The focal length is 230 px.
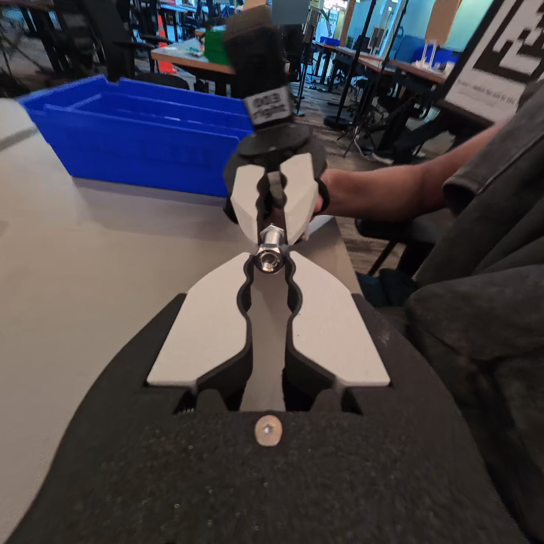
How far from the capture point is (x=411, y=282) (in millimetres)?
432

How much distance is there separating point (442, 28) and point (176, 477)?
8.934 ft

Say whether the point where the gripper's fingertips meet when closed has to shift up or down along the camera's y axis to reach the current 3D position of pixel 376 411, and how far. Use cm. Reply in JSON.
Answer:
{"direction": "down", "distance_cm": 4.4}

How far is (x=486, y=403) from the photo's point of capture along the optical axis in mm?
220

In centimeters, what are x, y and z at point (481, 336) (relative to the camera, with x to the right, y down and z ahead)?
(19.9, 6.1, 21.7)

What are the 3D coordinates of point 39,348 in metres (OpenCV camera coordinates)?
(-0.198, 0.065, 0.194)

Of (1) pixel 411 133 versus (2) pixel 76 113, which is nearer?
(2) pixel 76 113

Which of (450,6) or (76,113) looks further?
(450,6)

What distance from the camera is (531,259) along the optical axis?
21.5cm

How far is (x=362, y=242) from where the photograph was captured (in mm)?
1600

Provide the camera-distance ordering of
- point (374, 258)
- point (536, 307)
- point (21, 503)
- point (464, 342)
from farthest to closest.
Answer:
point (374, 258)
point (464, 342)
point (536, 307)
point (21, 503)

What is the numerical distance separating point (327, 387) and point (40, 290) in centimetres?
29.8

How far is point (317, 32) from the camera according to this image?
4794 millimetres

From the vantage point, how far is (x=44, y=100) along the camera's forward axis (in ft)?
1.043

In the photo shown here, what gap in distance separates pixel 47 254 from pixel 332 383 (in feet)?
1.120

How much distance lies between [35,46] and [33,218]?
19.135ft

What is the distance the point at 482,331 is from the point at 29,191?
0.588m

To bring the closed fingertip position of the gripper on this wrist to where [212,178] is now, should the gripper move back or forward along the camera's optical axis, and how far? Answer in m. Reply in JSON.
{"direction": "forward", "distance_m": 0.221}

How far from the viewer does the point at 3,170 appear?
0.354m

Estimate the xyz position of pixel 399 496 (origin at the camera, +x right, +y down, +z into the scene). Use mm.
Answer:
(23, 40, 40)

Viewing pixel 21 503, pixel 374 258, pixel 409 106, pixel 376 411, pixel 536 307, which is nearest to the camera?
pixel 376 411

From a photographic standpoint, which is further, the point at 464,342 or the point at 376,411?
the point at 464,342

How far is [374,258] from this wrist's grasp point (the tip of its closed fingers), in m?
1.513

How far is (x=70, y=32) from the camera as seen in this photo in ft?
7.381

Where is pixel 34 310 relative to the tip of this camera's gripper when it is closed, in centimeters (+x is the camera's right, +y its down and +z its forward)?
(-22.2, 4.6, 7.2)

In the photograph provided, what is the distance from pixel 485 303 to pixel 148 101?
2.012ft

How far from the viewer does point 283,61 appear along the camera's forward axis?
184 millimetres
